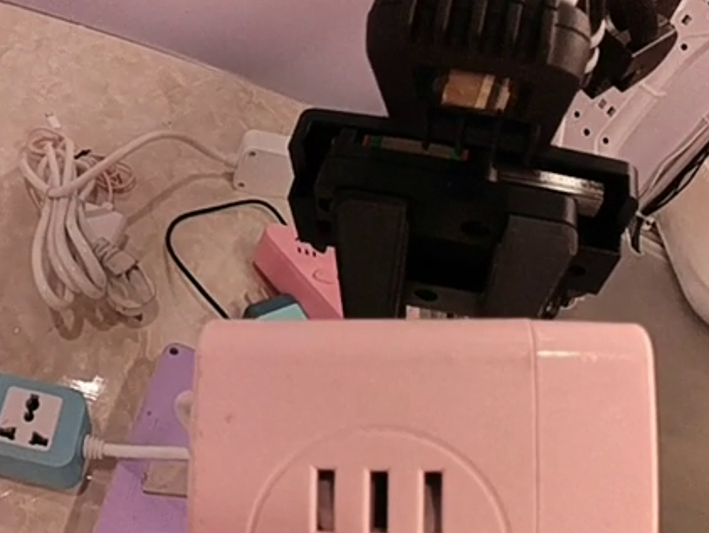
Operator: please estimate depth for the point at 220,110
Measure in metres. No need to be exact. Reply in plain English.
Robot: The point at 220,110 sits about 0.61 m away.
Operator: If you stretched a string from the point at 474,207 straight to the point at 629,118, how long would it be (metres)? No need to be exact. Reply in plain English.
Robot: roughly 0.41 m
Operator: I wonder if the point at 474,207 is further away from the camera than the point at 410,468. Reply YES or NO.
Robot: YES.
Operator: depth of the point at 27,44
Measure in metres. No need to be exact. Reply in plain English.
Robot: 0.55 m from the camera.
Operator: Find the distance between the point at 629,118 and the camera. Measure in metres. No need to be exact. Reply in plain English.
Robot: I'd say 0.48 m.
